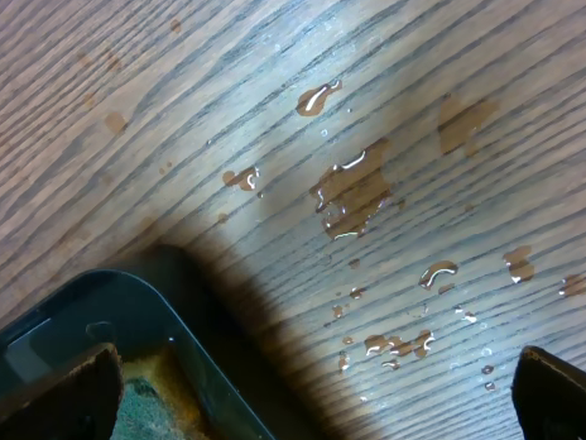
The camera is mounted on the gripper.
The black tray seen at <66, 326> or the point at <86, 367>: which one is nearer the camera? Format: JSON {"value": "point at <86, 367>"}
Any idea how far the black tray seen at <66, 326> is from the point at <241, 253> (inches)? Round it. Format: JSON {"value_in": 4}
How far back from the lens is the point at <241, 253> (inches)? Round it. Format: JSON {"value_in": 8}
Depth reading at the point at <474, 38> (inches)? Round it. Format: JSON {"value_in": 6}
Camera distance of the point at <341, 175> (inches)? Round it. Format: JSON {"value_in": 7}
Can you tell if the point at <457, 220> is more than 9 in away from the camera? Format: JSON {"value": false}
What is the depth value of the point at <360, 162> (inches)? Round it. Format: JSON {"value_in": 7}
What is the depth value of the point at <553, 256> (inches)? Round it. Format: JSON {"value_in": 7}
